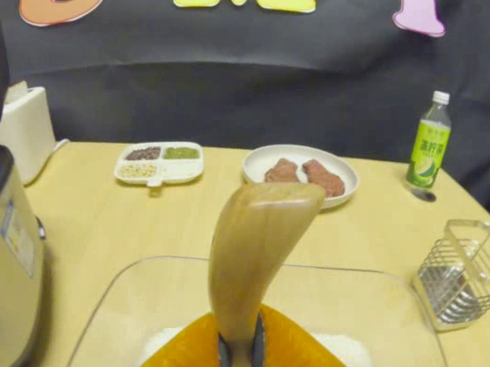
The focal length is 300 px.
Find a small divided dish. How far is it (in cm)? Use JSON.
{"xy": [167, 160], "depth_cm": 53.4}
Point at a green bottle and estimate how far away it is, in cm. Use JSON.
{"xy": [431, 144], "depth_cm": 44.2}
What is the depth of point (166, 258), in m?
0.338
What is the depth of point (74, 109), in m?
0.648
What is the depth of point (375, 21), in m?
0.580
